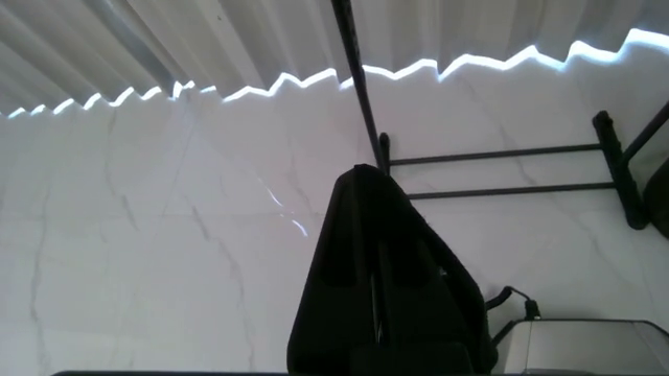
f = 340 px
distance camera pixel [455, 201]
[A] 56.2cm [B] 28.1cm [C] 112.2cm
C
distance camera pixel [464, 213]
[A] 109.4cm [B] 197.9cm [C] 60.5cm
A
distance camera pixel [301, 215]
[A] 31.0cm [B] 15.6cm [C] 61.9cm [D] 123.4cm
D
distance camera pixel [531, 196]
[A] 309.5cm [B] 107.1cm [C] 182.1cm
B
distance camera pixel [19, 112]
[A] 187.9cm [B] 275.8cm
A
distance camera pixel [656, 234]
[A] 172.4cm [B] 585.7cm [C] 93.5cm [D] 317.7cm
C
